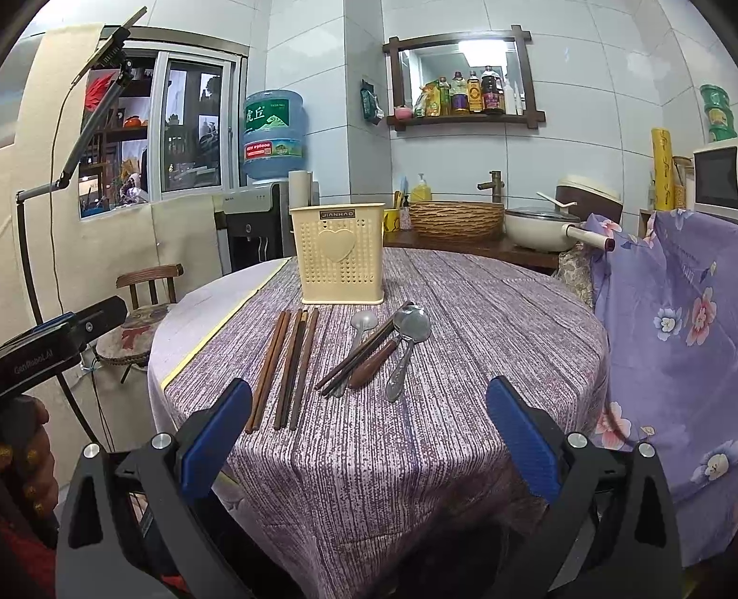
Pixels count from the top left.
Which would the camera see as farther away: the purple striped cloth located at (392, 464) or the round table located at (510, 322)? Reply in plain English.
Comparing the round table located at (510, 322) and the purple striped cloth located at (392, 464), the more distant object is the round table.
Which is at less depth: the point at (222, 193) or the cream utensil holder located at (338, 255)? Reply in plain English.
For the point at (222, 193) versus the cream utensil holder located at (338, 255), closer to the camera is the cream utensil holder located at (338, 255).
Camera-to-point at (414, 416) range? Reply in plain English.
The point at (414, 416) is at a depth of 8.6 inches.
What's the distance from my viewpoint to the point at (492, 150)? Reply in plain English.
Measured from the camera, the point at (492, 150) is 44.4 inches away.
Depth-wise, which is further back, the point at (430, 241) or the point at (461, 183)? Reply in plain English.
Comparing the point at (461, 183) and the point at (430, 241), the more distant object is the point at (461, 183).
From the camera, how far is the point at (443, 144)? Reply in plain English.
The point at (443, 144) has a depth from the camera of 48.3 inches.
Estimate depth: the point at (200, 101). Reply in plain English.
Measured from the camera, the point at (200, 101) is 37.0 inches away.
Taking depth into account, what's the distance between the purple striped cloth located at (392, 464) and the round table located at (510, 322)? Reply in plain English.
Going straight from the purple striped cloth located at (392, 464) to the round table located at (510, 322) covers 10.8 inches.
